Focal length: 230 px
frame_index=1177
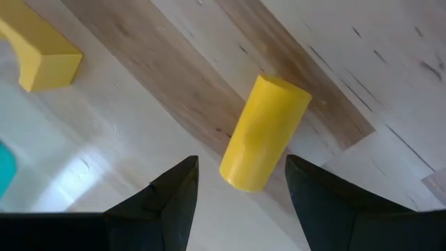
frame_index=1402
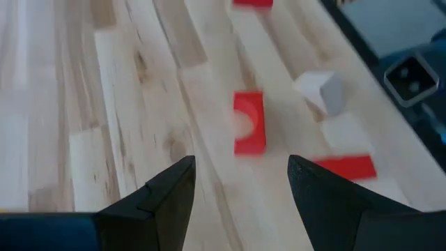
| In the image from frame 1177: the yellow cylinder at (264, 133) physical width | 29 mm |
